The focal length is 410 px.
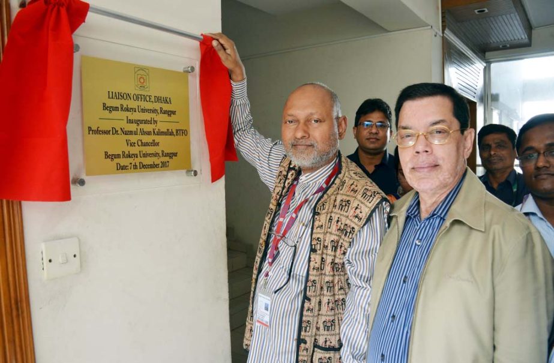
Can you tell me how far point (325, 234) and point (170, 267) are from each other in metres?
0.60

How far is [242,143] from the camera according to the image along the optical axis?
1914 mm

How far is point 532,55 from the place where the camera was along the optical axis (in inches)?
224

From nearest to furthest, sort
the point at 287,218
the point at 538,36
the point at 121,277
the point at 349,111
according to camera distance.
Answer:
1. the point at 121,277
2. the point at 287,218
3. the point at 349,111
4. the point at 538,36

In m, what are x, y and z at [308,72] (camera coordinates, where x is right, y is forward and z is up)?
(0.34, 4.39, 1.18)

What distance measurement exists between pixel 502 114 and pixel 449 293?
5962 millimetres

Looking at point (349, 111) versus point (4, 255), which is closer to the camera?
point (4, 255)

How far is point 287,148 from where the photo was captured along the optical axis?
5.48 feet

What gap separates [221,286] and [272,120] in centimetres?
310

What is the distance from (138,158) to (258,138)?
2.22 feet

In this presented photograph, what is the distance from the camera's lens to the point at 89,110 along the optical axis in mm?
1235

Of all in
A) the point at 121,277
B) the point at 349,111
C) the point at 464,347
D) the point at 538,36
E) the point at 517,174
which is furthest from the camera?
the point at 538,36

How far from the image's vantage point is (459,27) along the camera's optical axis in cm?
454

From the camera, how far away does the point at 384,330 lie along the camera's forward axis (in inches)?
47.7

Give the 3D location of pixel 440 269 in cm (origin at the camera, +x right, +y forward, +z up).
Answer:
(44, 109, -24)

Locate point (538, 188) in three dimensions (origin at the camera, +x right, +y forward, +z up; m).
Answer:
(0.92, 1.42, -0.02)

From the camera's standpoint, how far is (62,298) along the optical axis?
1.20m

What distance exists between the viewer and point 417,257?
47.1 inches

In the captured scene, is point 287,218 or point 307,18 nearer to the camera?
point 287,218

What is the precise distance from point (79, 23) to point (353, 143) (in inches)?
131

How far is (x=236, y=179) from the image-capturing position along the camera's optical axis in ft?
16.2

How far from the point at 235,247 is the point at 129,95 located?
11.8 feet

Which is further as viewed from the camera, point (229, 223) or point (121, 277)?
point (229, 223)
